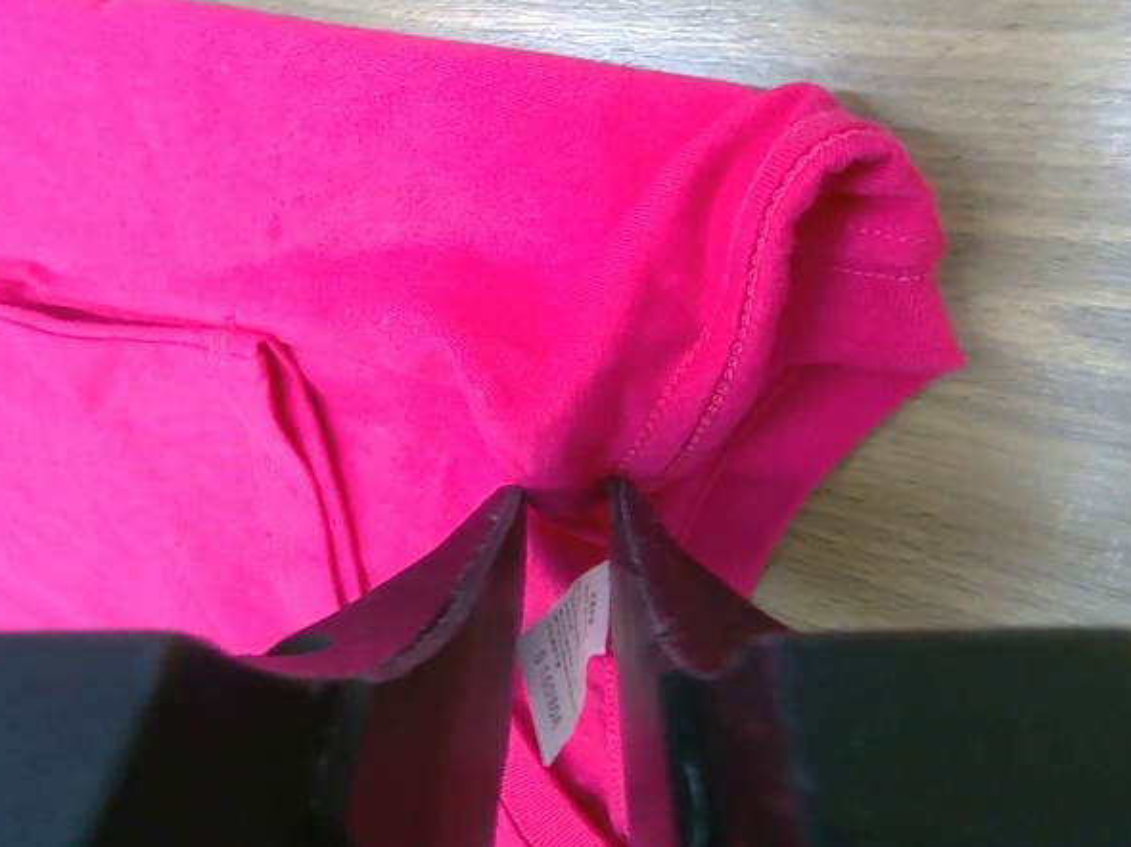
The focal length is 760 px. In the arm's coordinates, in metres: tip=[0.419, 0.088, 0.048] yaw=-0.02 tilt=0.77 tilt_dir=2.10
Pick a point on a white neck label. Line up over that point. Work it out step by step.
White neck label: at (566, 656)
Where the gripper would land: (565, 500)
Offset right in the picture: about 0.005 m
Offset up in the picture: about -0.029 m
Picture right, in the arm's axes = (cos(yaw), sin(yaw)) = (cos(-0.02), sin(-0.02)) = (1.000, -0.020)
Picture up, in the arm's axes = (-sin(yaw), cos(yaw)) = (0.020, 1.000)
Move = offset right * picture right + offset up * picture up = 0.005 * (1.000, -0.020) + (-0.029) * (0.020, 1.000) = (0.004, -0.029) m
Target = tip + move = (0.419, 0.088) + (0.004, -0.029) = (0.423, 0.059) m
Length of the move = sqrt(0.004^2 + (-0.029)^2) = 0.029 m
Lined up before the move (within 0.02 m)? 0.029 >= 0.02, so no
